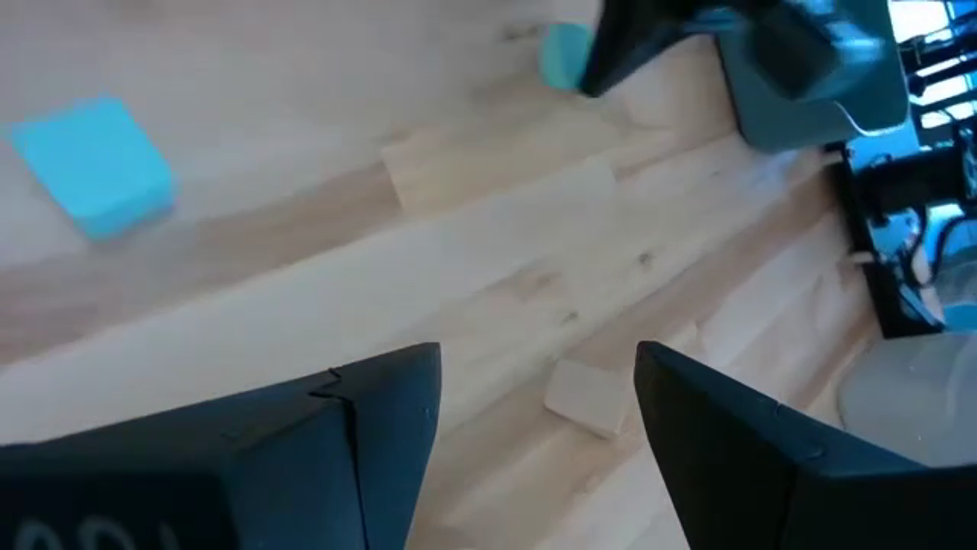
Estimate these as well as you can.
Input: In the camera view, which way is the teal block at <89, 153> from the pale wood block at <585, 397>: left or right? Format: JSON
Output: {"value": "left"}
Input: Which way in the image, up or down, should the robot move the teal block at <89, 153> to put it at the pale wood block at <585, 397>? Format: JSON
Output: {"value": "down"}
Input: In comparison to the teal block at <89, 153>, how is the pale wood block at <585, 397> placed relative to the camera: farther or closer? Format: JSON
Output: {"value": "farther"}
